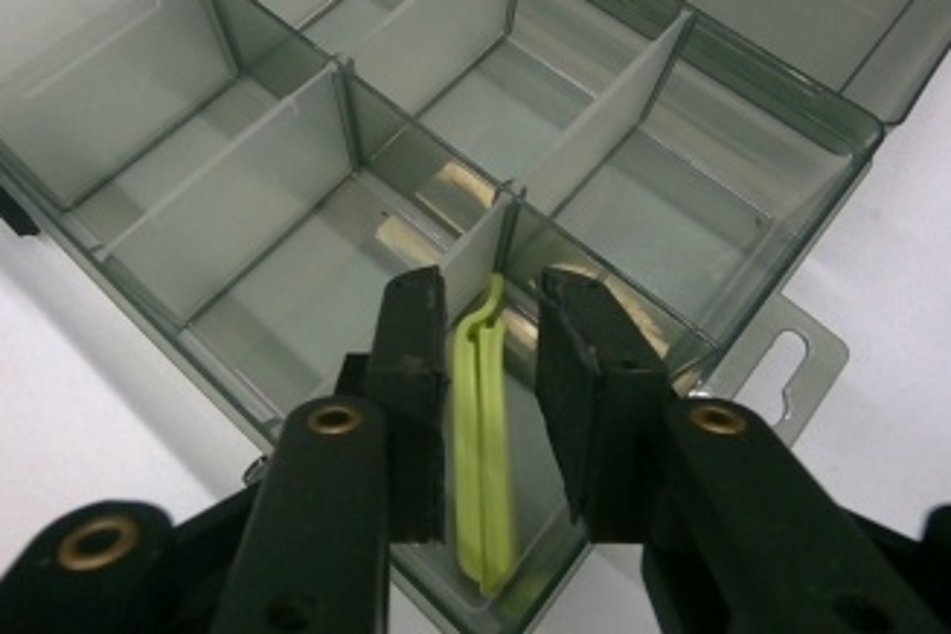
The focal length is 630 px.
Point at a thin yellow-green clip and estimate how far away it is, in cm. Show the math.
Position in the image: (481, 428)
Edge pixels: (475, 313), (488, 595)
Apparent size = sqrt((488 - 475)^2 + (595 - 313)^2) = 282 px
Actual size ≈ 5.9 cm
Distance = focal length * actual size / apparent size = 630 * 5.9 / 282 = 13.2 cm
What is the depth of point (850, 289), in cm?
15.9
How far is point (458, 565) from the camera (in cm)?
12.3
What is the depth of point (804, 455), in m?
0.14
